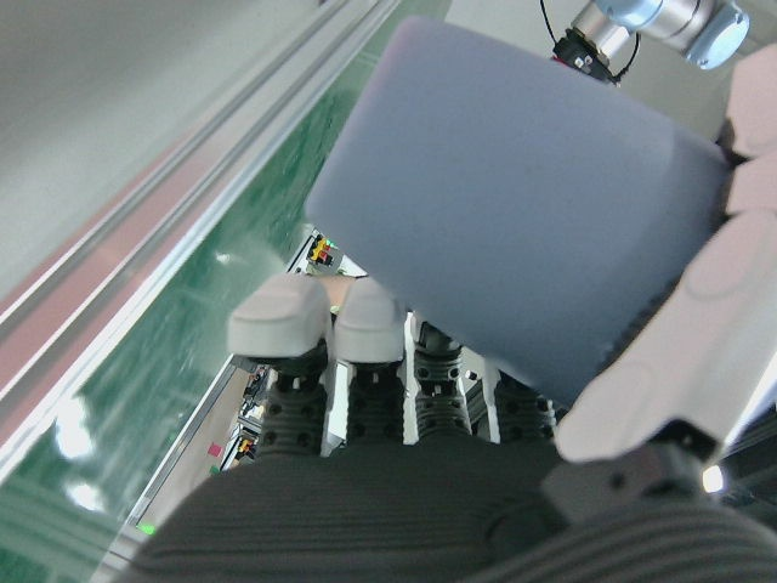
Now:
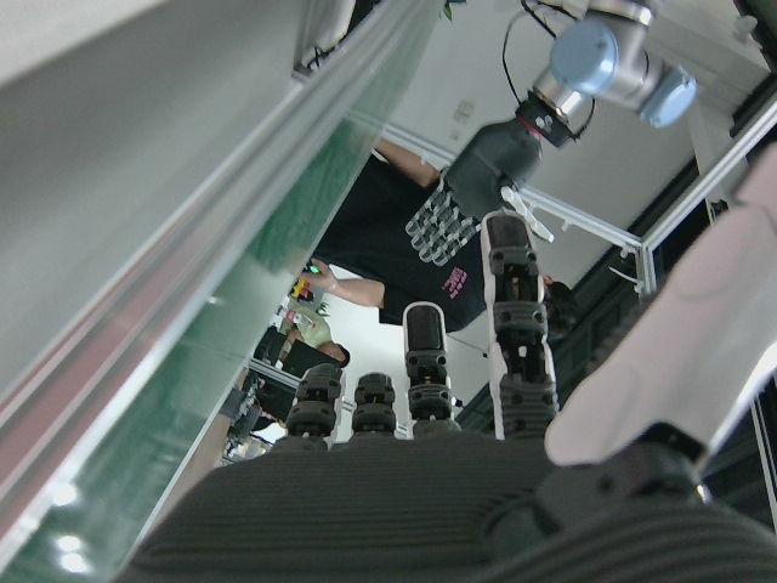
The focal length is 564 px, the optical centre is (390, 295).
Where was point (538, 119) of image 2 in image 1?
[577, 58]
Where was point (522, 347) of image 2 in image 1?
moved
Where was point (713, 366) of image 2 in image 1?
moved
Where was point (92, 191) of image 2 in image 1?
[115, 114]
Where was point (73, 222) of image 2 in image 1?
[95, 145]
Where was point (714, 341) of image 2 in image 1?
moved
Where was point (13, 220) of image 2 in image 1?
[34, 133]
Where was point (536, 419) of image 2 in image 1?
moved
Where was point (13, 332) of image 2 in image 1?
[34, 255]
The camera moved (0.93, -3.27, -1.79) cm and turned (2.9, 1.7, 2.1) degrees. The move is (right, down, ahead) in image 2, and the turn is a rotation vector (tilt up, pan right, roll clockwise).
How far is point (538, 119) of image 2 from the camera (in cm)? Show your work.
Match in image 1: (577, 58)
Lens distortion: small
Corrected for the turn = (577, 58) rotated by (-2.9, -1.7, -2.1) degrees = (547, 87)
Parallax in y = 87 − 119 = -32 px
Pixels from centre = 87 − 295 = -208 px
Depth = (focal length × move down − pixels from centre × move ahead) / parallax = (564 × (-3.27) − (-208) × (-1.79)) / (-32) = (-1844.28 − 372.32) / (-32) = -2216.6 / (-32) = 69.3 cm
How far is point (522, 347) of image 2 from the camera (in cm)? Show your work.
Match in image 1: it moved, so can't triangulate
Depth by eye ≈ 17.8 cm
